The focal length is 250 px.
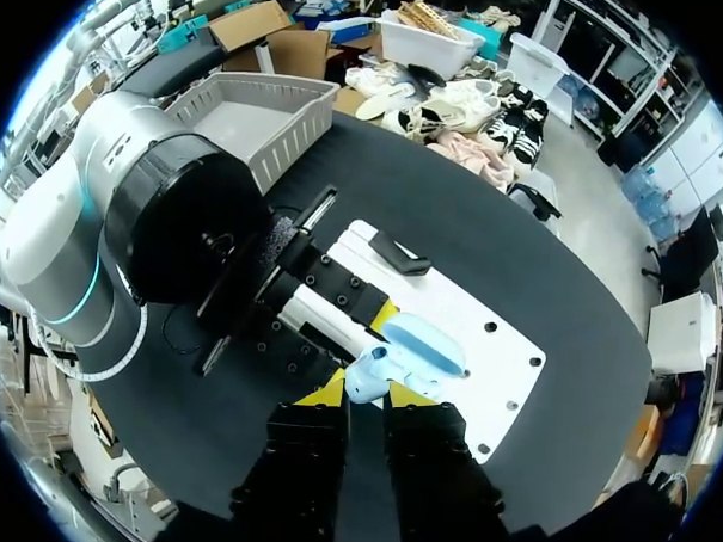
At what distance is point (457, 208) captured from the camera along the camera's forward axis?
1.033ft

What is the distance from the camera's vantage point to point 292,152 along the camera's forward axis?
32.0 centimetres

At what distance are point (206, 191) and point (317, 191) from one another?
262 millimetres

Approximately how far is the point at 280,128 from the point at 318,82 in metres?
0.129

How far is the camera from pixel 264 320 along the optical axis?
0.410 ft

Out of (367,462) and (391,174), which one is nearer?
(367,462)

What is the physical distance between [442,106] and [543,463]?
33.16 inches

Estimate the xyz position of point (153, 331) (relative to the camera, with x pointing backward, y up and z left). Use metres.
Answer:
(-0.261, -0.080, 0.297)

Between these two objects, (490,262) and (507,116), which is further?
(507,116)

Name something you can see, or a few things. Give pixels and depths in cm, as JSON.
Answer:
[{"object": "open lid", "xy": [424, 343], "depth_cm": 11.4}]

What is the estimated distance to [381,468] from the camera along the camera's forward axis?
21.4 centimetres

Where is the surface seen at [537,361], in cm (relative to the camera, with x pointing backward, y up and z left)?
(-23.6, -10.6, -21.2)

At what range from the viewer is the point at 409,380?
4.62 inches

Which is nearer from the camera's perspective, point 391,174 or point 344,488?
point 344,488

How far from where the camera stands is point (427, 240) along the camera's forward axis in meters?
0.299

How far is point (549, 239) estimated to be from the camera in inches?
11.94

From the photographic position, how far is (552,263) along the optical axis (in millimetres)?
291

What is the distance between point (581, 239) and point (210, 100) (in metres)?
1.932
